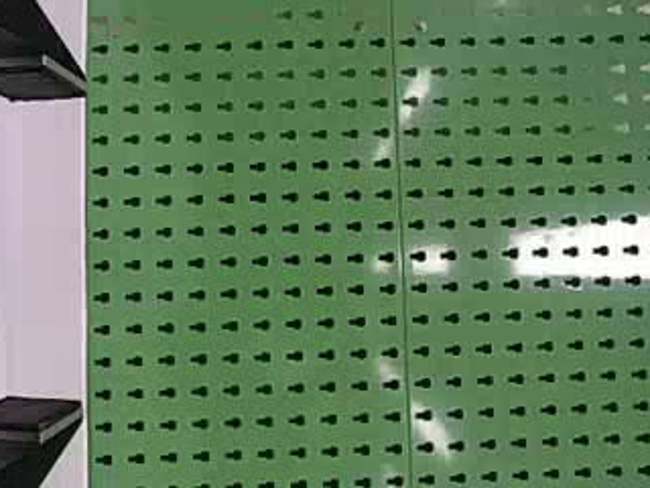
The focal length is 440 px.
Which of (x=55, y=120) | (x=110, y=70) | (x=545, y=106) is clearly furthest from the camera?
(x=545, y=106)

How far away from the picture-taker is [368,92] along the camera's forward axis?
722 mm

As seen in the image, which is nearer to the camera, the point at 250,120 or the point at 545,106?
the point at 250,120

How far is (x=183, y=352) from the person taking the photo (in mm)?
665

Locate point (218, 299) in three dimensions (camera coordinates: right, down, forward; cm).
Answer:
(-16.8, 8.8, 67.5)

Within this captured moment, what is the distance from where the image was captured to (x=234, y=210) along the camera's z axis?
2.251 ft

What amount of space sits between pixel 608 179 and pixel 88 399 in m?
0.902

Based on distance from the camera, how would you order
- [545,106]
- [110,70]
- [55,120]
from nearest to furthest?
[55,120], [110,70], [545,106]

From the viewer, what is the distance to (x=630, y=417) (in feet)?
2.402

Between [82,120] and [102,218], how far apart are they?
0.517ft

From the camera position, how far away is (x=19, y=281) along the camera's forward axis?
0.574m

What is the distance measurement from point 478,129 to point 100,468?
80.5 cm

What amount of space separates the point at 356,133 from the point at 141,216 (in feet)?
1.219

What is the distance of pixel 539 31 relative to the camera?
0.756 m

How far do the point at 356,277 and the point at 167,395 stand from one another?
0.350 meters

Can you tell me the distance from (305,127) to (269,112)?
6.3cm

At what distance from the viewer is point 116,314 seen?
65.8 cm

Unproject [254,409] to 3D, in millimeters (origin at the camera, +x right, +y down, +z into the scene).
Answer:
(-110, 258, 672)

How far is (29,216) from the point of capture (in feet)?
1.957

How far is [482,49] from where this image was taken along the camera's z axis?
0.746 metres

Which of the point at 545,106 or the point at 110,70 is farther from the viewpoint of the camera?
the point at 545,106

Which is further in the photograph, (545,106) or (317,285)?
(545,106)

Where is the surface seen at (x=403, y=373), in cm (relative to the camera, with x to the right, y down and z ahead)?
(12.1, 20.3, 69.9)
